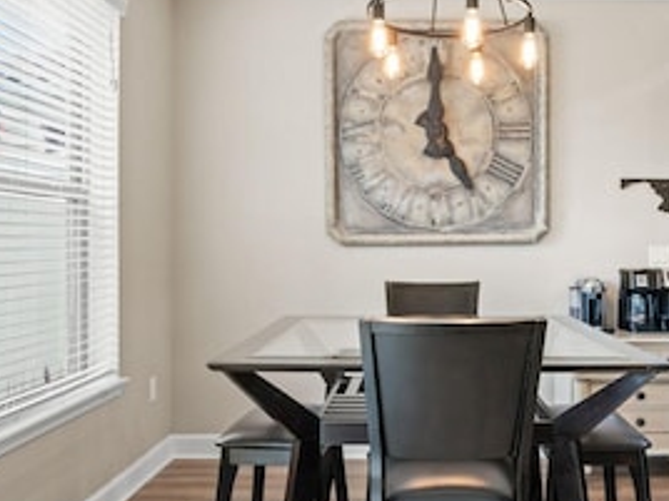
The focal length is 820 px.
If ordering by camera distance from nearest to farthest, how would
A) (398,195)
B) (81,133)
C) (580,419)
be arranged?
(580,419) → (81,133) → (398,195)

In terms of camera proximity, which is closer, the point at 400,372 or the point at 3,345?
the point at 400,372

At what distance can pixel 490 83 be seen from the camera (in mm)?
4269

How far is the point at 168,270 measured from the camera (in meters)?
4.47

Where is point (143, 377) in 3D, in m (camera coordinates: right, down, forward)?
(-0.90, 0.62, 4.11)

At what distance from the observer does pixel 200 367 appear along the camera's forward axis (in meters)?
4.49

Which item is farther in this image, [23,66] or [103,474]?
[103,474]

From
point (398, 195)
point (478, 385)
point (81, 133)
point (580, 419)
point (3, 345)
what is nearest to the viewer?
point (478, 385)

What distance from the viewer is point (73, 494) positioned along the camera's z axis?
3283 mm

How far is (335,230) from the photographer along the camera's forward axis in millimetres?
4387

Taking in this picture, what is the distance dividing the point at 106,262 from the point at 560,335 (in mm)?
2017

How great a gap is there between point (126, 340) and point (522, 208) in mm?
2080

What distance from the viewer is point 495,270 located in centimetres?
431

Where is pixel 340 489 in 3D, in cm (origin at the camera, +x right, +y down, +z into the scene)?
(3, 85, 291)

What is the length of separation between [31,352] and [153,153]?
1457mm

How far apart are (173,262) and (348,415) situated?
2458mm

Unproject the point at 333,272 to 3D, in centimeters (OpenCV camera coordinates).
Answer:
(1, 12, 443)

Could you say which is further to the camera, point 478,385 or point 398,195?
point 398,195

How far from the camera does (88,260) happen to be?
3.52 m

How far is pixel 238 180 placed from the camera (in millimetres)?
4493

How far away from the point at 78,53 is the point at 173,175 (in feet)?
3.82

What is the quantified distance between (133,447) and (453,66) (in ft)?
8.13

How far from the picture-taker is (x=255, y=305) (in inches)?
176
